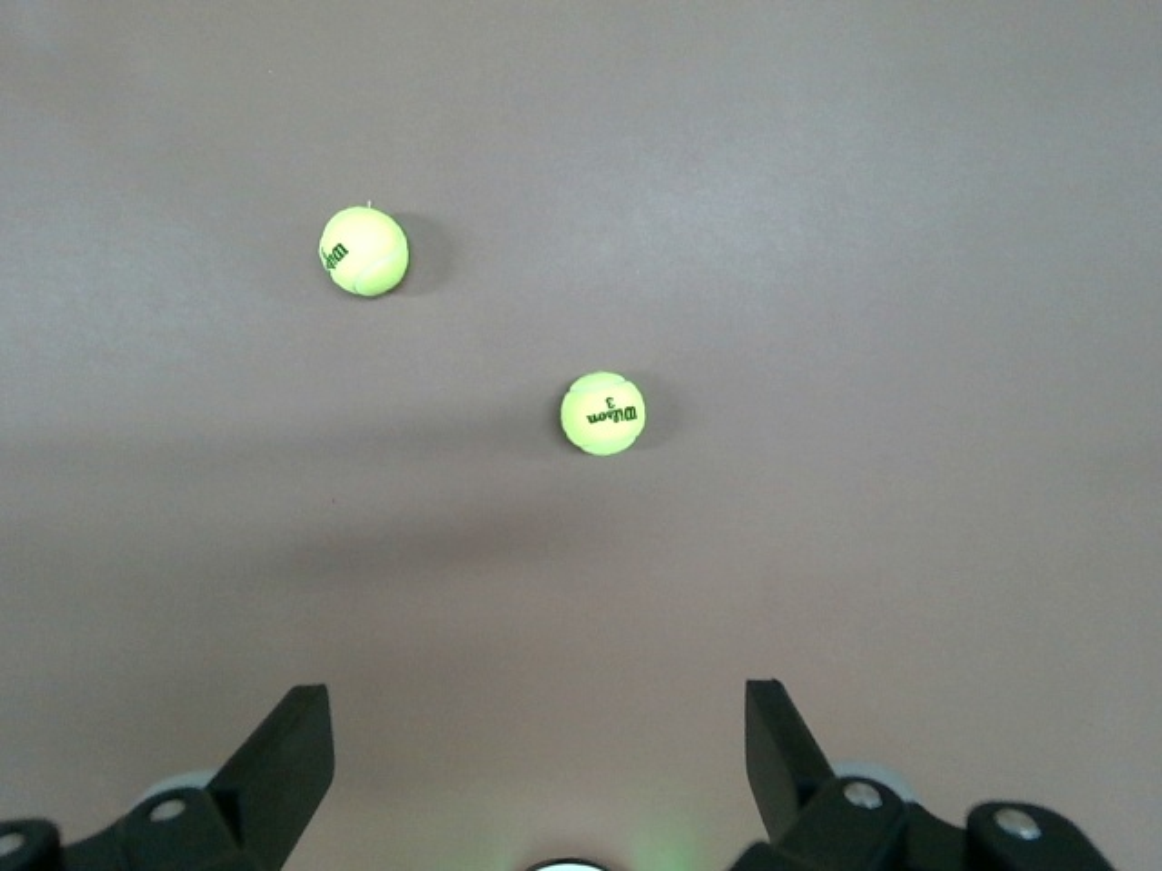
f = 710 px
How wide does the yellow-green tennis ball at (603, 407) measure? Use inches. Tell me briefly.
It measures about 3 inches.
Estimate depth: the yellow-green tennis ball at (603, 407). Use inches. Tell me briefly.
I'd estimate 22 inches.
